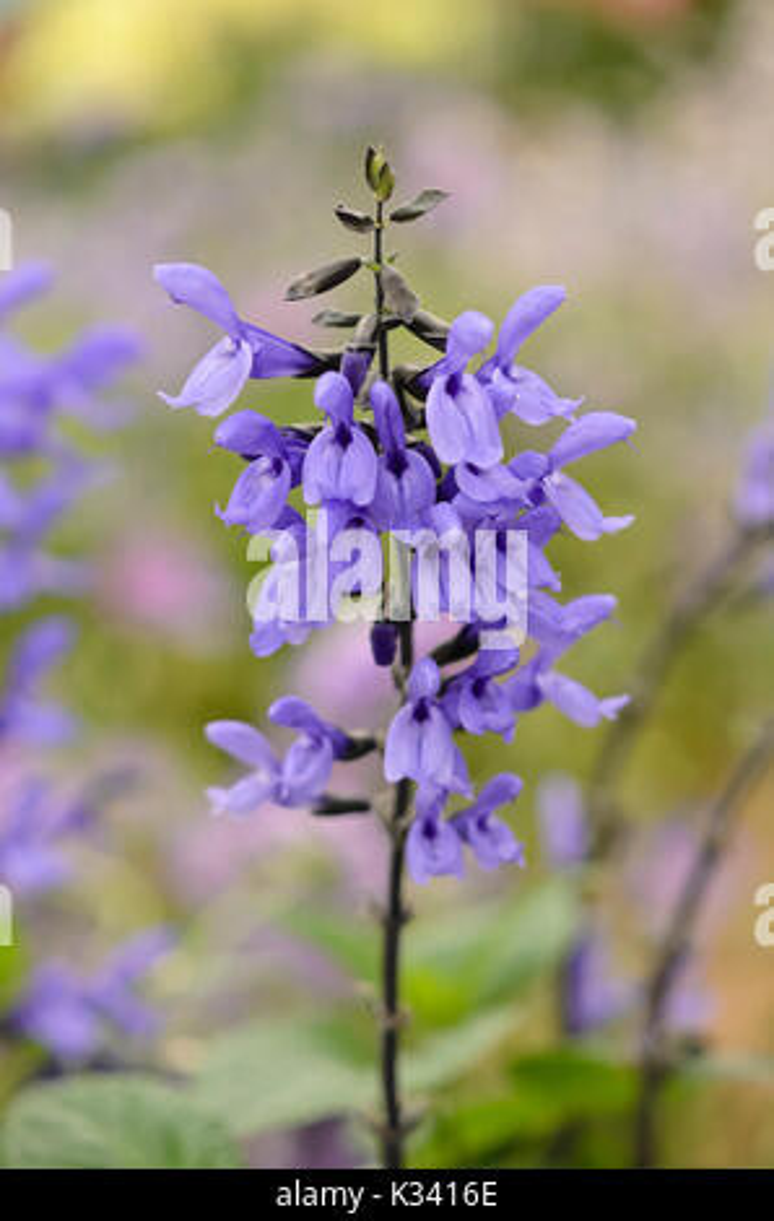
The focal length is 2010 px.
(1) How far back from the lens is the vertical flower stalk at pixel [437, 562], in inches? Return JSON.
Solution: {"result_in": 10.7}
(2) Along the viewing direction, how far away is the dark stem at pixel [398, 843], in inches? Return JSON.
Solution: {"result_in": 11.7}
